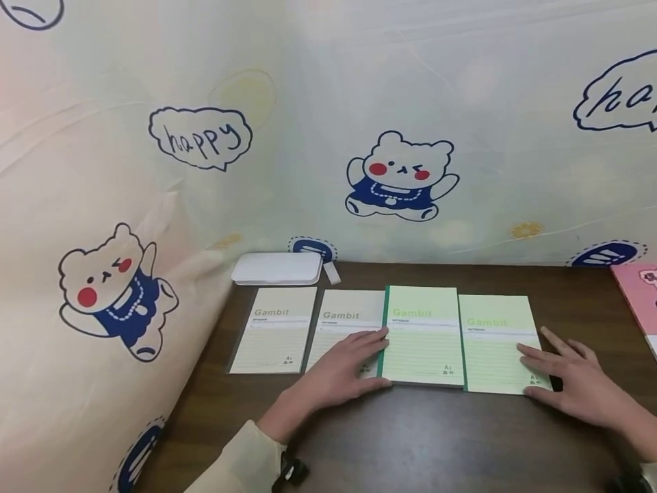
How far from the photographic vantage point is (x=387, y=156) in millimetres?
495

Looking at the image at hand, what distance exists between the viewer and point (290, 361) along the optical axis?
2.048 feet

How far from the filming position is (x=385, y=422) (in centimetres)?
51.9

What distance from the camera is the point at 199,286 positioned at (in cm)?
71.2

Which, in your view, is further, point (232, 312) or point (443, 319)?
point (232, 312)

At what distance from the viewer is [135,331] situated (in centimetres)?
51.0

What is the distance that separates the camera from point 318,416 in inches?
22.07

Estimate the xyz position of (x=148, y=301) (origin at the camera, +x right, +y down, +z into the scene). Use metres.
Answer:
(-0.289, 0.101, 0.575)

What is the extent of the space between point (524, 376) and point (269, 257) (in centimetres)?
61.7

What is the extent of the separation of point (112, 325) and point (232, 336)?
25.2cm

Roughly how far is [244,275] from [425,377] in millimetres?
497

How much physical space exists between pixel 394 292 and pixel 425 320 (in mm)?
90

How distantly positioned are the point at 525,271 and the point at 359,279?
14.38 inches

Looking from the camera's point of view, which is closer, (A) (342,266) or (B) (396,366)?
(B) (396,366)

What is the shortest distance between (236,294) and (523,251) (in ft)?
2.14

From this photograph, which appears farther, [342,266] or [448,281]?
[342,266]

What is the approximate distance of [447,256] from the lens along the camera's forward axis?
2.271ft

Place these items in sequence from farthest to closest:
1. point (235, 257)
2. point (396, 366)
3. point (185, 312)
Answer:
point (235, 257), point (185, 312), point (396, 366)

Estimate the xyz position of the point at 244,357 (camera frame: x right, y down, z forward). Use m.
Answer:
(-0.160, 0.240, 0.660)

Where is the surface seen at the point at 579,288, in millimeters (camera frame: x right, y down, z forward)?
(523, 98, 605)

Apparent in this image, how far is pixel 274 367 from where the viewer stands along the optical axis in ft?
2.06

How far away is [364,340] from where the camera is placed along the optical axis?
55.1 cm

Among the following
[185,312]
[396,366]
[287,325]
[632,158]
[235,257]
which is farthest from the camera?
[235,257]
